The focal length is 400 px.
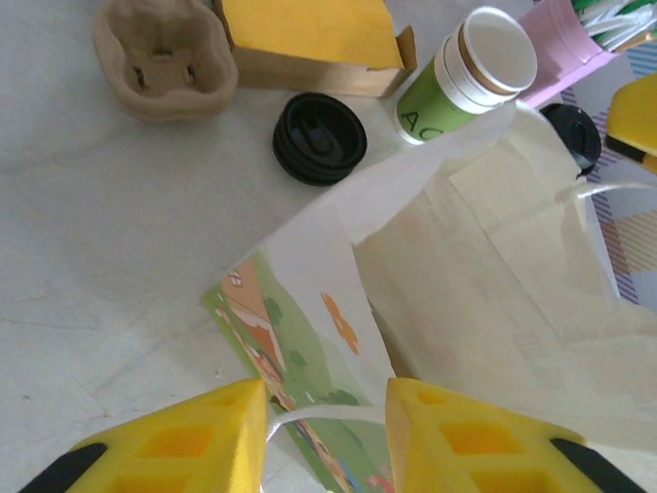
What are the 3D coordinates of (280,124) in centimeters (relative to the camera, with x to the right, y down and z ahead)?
(-3.9, -11.5, 37.6)

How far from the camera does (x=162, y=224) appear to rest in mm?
356

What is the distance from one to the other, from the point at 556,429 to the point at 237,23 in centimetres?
42.2

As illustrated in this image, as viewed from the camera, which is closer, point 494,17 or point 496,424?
point 496,424

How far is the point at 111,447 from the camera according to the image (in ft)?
0.204

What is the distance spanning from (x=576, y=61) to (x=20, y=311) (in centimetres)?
58.5

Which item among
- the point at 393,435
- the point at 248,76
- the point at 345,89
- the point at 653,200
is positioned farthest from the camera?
the point at 653,200

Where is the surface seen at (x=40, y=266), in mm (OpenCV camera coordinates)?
(-221, 15, 312)

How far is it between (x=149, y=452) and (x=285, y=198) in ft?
1.163

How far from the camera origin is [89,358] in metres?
0.312

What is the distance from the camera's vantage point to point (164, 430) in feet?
0.229

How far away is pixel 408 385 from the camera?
0.275 ft

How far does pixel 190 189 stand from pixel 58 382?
0.616 feet

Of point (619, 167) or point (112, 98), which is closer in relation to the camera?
point (112, 98)

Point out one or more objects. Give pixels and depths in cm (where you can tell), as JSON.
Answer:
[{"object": "white handle strap", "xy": [329, 413]}, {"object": "pink cup", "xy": [565, 46], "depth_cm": 43.5}, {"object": "takeout coffee cup", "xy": [467, 77], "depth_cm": 37.0}, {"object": "round black lid", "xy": [319, 137], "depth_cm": 40.6}]

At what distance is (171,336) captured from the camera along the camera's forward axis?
33.9 centimetres

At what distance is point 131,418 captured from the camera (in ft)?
1.031

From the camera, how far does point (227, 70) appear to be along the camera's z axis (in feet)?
1.142
